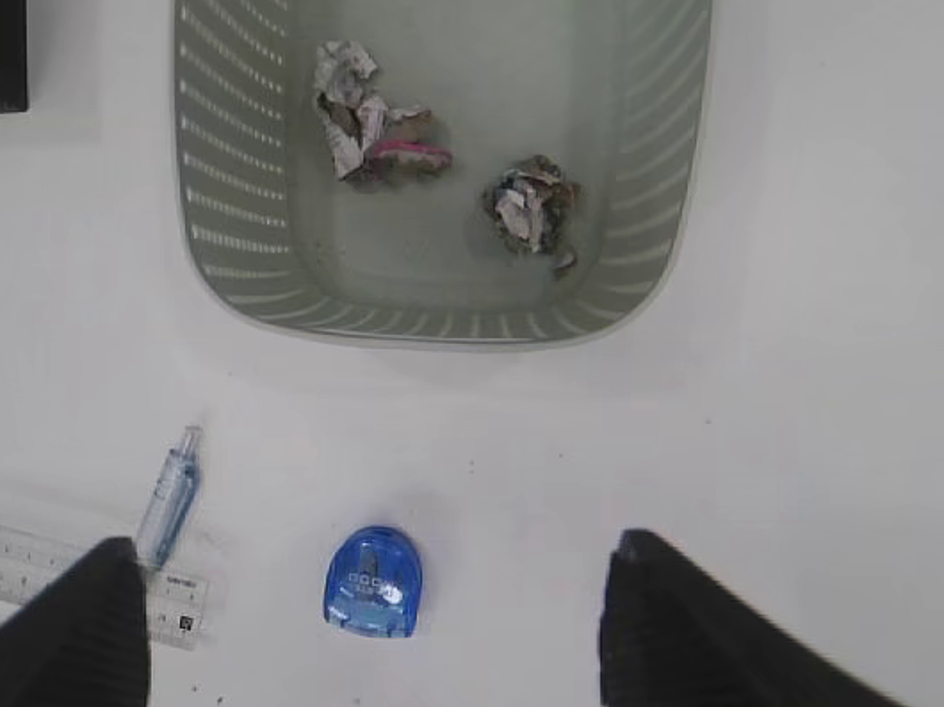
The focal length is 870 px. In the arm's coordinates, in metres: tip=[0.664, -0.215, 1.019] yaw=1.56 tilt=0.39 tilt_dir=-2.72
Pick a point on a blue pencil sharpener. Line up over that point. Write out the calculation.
Blue pencil sharpener: at (371, 597)
Going straight down, the gripper lands at: (456, 397)
Error right in the picture ~ -0.030 m
Error up in the picture ~ -0.074 m
Picture right, in the arm's axes = (cos(yaw), sin(yaw)) = (cos(1.56), sin(1.56)) = (0.011, 1.000)
Picture up, in the arm's axes = (-sin(yaw), cos(yaw)) = (-1.000, 0.011)
Move = error right * picture right + error up * picture up = -0.030 * (0.011, 1.000) + (-0.074) * (-1.000, 0.011) = (0.074, -0.031) m
New position = tip + move = (0.664, -0.215) + (0.074, -0.031) = (0.738, -0.246) m
Distance to move = sqrt(0.074**2 + (-0.031)**2) = 0.080 m
Lined up before moving (within 0.02 m)? 0.080 >= 0.02, so no
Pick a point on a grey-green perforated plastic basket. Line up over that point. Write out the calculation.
Grey-green perforated plastic basket: at (577, 72)
Going straight down, the gripper lands at: (456, 397)
Error right in the picture ~ 0.045 m
Error up in the picture ~ 0.124 m
Picture right, in the arm's axes = (cos(yaw), sin(yaw)) = (cos(1.56), sin(1.56)) = (0.011, 1.000)
Picture up, in the arm's axes = (-sin(yaw), cos(yaw)) = (-1.000, 0.011)
Move = error right * picture right + error up * picture up = 0.045 * (0.011, 1.000) + 0.124 * (-1.000, 0.011) = (-0.124, 0.046) m
New position = tip + move = (0.664, -0.215) + (-0.124, 0.046) = (0.540, -0.169) m
Distance to move = sqrt((-0.124)**2 + 0.046**2) = 0.132 m
Lined up before moving (within 0.02 m)? 0.132 >= 0.02, so no
